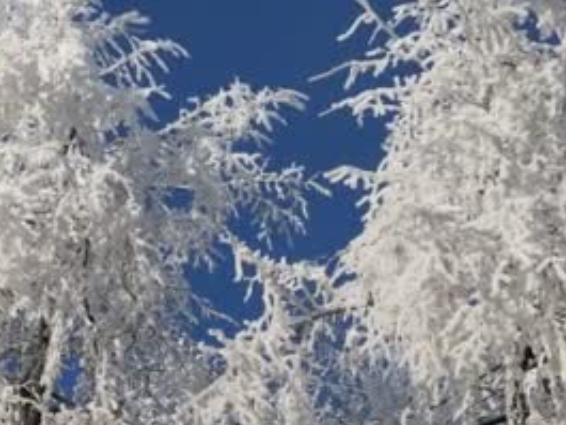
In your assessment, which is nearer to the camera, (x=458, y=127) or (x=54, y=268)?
(x=458, y=127)

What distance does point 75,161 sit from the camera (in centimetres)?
1435

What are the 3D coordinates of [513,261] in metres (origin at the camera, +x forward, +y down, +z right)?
(10.73, 0.27, 1.29)

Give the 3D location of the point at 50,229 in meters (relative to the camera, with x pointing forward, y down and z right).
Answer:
(13.98, 0.13, -1.71)

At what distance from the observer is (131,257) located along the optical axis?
1464cm

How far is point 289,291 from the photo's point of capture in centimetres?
1376

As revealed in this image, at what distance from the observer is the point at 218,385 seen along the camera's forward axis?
1419cm

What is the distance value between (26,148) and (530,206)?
15.5 ft

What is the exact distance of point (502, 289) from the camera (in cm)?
1076

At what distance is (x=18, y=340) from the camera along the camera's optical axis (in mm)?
14861

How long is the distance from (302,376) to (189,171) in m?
2.36

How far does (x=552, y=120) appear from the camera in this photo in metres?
11.6

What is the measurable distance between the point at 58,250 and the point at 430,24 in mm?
3581

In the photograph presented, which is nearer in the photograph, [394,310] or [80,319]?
[394,310]

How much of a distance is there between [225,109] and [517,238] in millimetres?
5558

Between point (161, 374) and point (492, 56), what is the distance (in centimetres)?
482

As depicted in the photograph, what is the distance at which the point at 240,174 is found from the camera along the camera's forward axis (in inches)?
626

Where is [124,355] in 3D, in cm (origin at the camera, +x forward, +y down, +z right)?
(1514, 114, -126)

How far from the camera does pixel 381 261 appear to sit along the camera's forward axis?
11496mm

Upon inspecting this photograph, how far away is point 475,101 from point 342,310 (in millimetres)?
2210

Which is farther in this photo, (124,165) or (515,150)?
(124,165)
